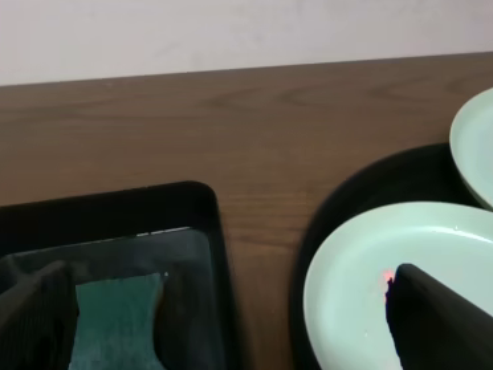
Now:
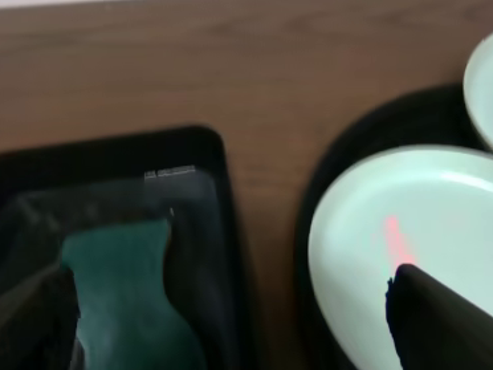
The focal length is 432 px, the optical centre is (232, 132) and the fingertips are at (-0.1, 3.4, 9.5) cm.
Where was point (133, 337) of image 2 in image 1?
out of view
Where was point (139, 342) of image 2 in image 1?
out of view
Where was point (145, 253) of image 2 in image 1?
[134, 308]
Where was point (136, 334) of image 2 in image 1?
out of view
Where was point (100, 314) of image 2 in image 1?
[82, 369]
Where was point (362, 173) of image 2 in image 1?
[358, 225]
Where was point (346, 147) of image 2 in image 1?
[340, 204]
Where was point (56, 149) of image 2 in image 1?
[49, 205]
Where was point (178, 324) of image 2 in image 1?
out of view
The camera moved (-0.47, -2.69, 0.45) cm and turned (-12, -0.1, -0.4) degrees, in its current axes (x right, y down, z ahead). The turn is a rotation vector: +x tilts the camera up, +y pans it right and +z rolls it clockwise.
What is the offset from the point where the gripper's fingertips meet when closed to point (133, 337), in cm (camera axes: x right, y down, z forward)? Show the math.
In image 1: out of view, so can't triangulate
Depth by eye ≈ 22.9 cm
Right of the camera = (x - centre x) × depth / focal length = (133 - 232) × 22.9 / 432 = -5.2 cm
Down from the camera = (y - centre y) × depth / focal length = (337 - 132) × 22.9 / 432 = 10.9 cm
From the fingertips = (right, down, depth) - fingertips = (-5.2, 10.9, 22.9) - (-0.1, 3.4, 9.5) = (-5.1, 7.5, 13.4) cm
Would the fingertips close on that exact spot? no
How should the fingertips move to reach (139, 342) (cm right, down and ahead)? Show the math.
In image 1: out of view, so can't triangulate
Depth by eye ≈ 22.6 cm
Right of the camera = (x - centre x) × depth / focal length = (139 - 232) × 22.6 / 432 = -4.9 cm
Down from the camera = (y - centre y) × depth / focal length = (342 - 132) × 22.6 / 432 = 11.0 cm
From the fingertips = (right, down, depth) - fingertips = (-4.9, 11.0, 22.6) - (-0.1, 3.4, 9.5) = (-4.8, 7.6, 13.1) cm
Would the fingertips close on that exact spot? no
